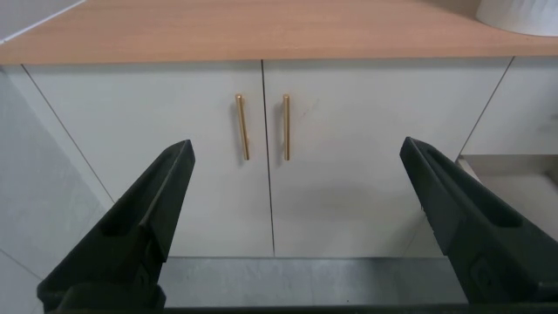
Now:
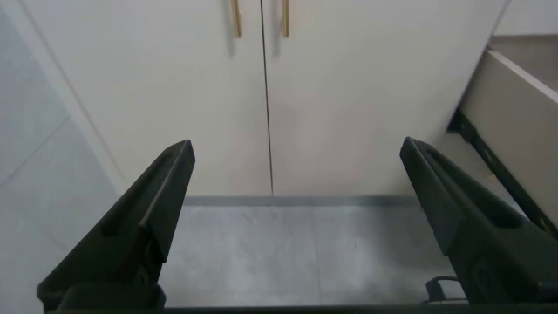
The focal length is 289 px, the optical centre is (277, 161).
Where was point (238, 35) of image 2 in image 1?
[246, 158]
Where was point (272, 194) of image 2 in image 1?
[274, 255]
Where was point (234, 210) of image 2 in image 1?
[239, 262]
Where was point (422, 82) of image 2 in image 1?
[403, 181]
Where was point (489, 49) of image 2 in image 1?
[459, 158]
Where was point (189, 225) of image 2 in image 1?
[199, 277]
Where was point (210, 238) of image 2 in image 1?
[218, 291]
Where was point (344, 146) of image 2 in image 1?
[337, 222]
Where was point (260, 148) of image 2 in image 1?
[263, 224]
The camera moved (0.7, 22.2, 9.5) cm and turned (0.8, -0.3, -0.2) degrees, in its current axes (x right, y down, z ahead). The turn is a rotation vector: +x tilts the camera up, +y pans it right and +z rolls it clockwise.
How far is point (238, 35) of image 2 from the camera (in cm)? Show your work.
Same point in image 1: (246, 158)
Lens distortion: small
Without the rotation = (246, 158) rotated by (-0.8, 0.3, 0.2) degrees = (248, 162)
Parallax in y = 162 - 35 = 127 px
Pixels from centre = 162 - 161 = 1 px
Depth = (focal length · move down - pixels from centre · move ahead) / parallax = (289 · 22.2 - 1 · 9.5) / 127 = (6415.8 - 9.5) / 127 = 6406.3 / 127 = 50.4 cm
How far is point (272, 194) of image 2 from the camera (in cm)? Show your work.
Same point in image 1: (274, 255)
Lens distortion: small
Without the rotation = (274, 255) rotated by (-0.8, 0.3, 0.2) degrees = (275, 259)
Parallax in y = 259 - 194 = 65 px
Pixels from centre = 259 - 161 = 98 px
Depth = (focal length · move down - pixels from centre · move ahead) / parallax = (289 · 22.2 - 98 · 9.5) / 65 = (6415.8 - 931) / 65 = 5484.8 / 65 = 84.4 cm
